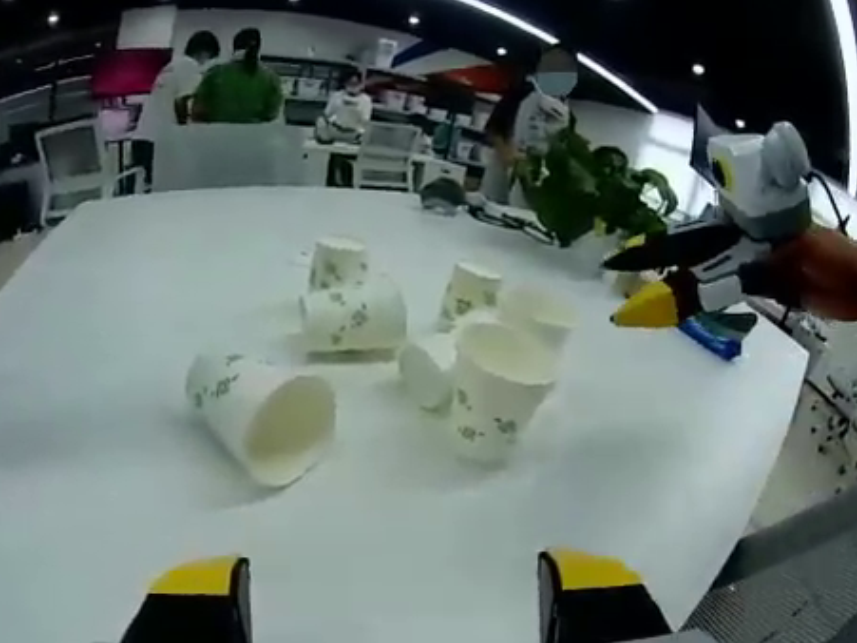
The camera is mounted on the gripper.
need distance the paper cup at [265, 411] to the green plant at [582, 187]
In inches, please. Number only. 28.6
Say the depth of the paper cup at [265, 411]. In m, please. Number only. 0.214
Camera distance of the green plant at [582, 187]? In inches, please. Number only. 25.7
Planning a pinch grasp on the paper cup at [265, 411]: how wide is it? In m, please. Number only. 0.060
